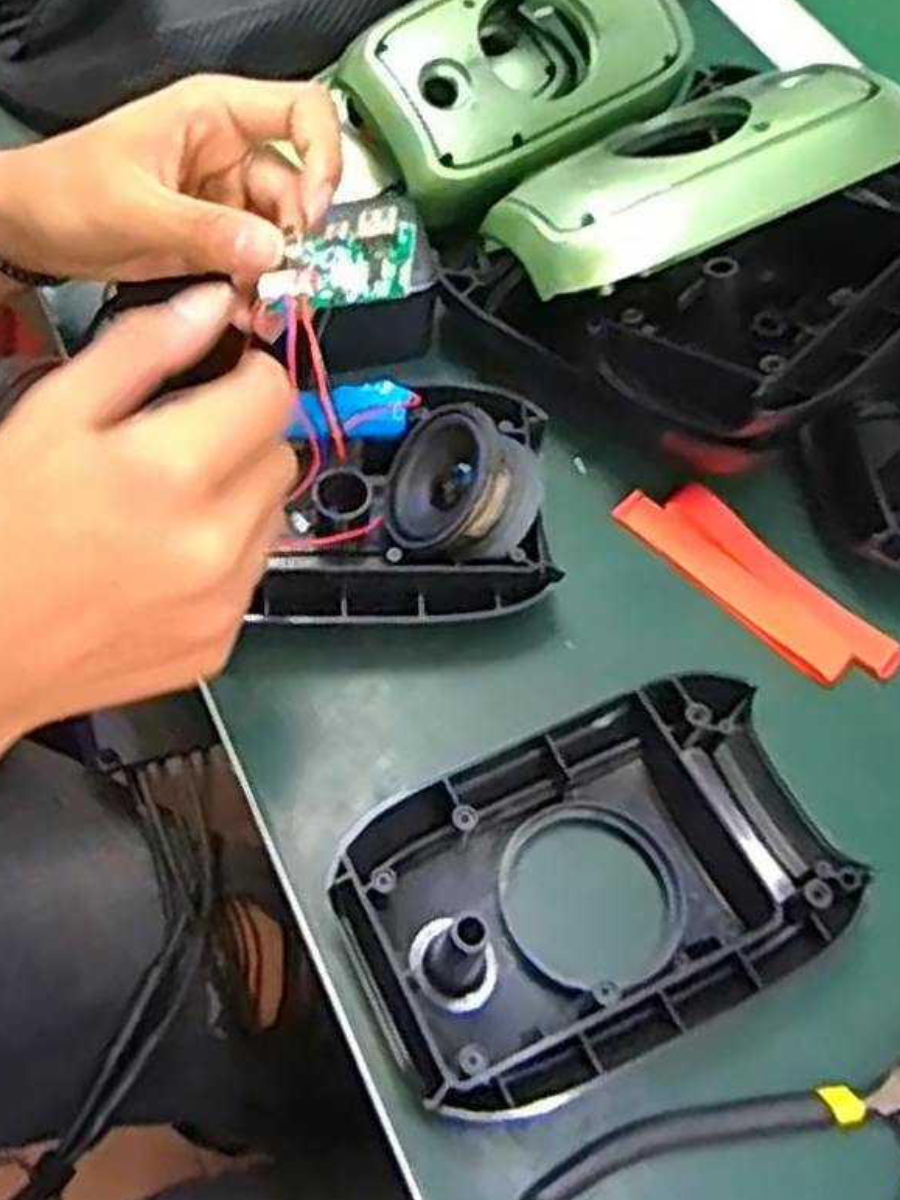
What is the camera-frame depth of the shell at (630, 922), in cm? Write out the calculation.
Edges: (378, 1023), (793, 794)
Physical size parallel to the image plane ~ 15.3 cm
Size in pixels = sqrt((793 - 378)**2 + (1023 - 794)**2) = 474 px
Focal length ~ 1150 px
Depth = focal length * physical size / size in pixels = 1150 * 15.3 / 474 = 37.1 cm
